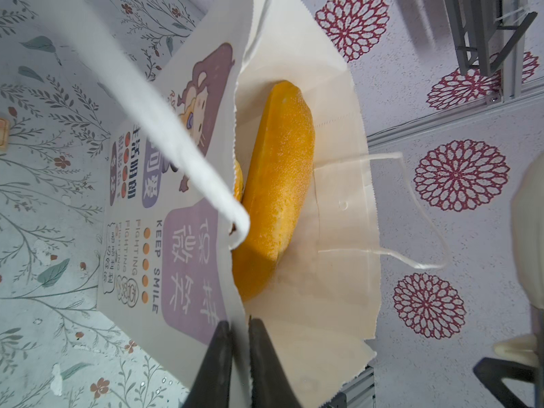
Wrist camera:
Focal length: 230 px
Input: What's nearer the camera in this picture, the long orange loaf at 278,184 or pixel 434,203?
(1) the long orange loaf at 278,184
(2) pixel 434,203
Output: 1
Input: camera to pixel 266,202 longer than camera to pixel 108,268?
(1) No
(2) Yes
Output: 1
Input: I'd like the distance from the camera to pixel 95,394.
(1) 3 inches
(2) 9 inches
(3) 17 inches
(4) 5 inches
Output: 2
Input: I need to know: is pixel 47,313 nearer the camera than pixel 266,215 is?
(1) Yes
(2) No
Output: 2
